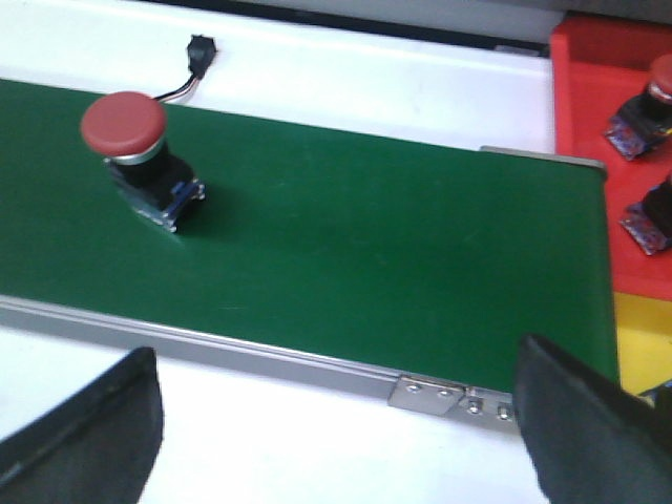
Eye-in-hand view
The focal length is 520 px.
(1) how far r the fingers from the yellow tray located at (643, 336)
Give it in cm.
Solution: 30.0 centimeters
